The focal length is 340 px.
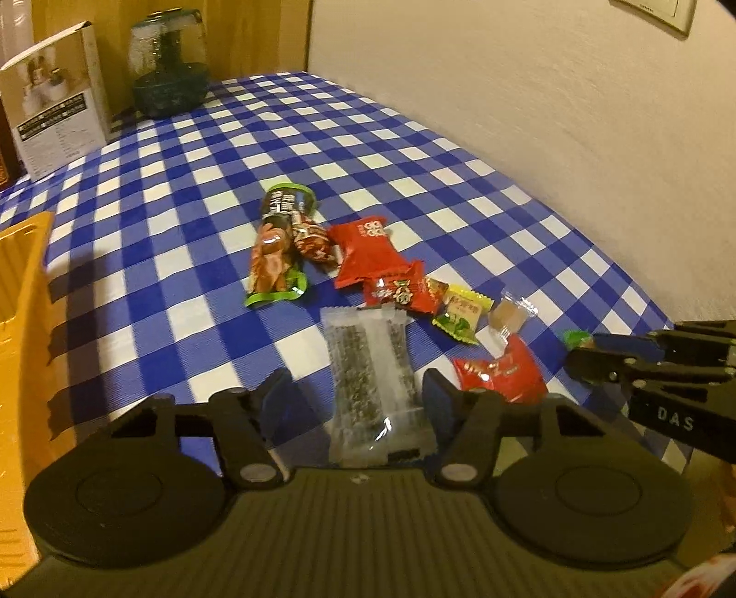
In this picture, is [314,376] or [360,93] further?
[360,93]

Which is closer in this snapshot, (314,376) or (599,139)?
(314,376)

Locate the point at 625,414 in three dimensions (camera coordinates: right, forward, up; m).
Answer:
(0.189, 0.175, -0.087)

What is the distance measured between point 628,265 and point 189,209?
0.43 m

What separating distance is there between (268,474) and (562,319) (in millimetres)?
243

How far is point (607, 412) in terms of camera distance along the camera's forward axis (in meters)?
0.18

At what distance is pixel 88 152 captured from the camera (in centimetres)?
33.8

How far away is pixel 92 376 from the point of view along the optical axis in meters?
0.16

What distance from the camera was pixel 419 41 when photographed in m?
0.37

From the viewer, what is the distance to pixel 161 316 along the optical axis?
0.20 metres

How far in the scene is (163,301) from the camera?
0.20 meters

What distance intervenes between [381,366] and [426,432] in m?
0.04

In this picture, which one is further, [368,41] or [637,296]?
[368,41]

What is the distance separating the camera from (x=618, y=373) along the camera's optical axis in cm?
14.6

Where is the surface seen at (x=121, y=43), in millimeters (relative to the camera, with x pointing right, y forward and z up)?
(-383, 343, 401)

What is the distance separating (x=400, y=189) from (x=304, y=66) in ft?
1.58

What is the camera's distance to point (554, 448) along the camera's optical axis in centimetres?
6.2

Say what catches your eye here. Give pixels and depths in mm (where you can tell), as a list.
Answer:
- dark red candy (313, 242): 226 mm
- long green-edged packet (276, 250): 216 mm
- larger red pouch (368, 250): 218 mm
- small red packet (398, 289): 199 mm
- blue-and-white checked tablecloth (183, 198): 281 mm
- clear seaweed-style packet (375, 374)
